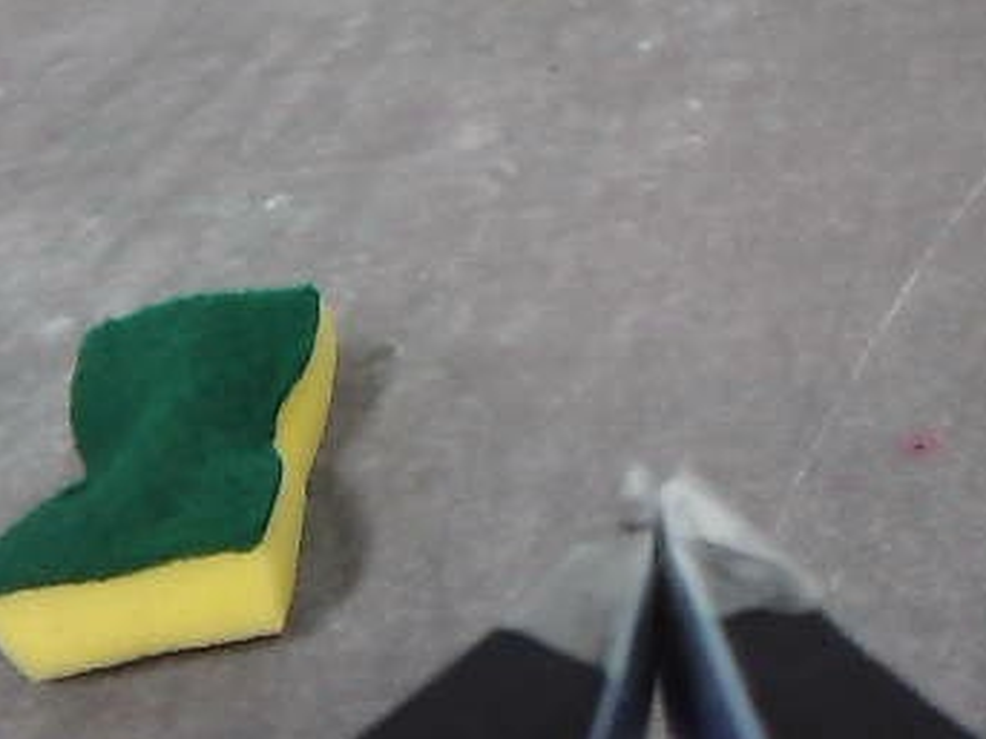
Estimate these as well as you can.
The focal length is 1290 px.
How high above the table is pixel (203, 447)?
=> 3.2 cm.
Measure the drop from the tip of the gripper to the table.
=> 12.0 cm.
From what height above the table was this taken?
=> 21.4 cm.
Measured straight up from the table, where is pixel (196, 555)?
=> 3.0 cm.
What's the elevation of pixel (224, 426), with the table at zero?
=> 3.0 cm.
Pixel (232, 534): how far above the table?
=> 3.0 cm.
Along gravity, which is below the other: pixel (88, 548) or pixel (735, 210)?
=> Pixel (735, 210).
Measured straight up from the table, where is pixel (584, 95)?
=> 0.0 cm.
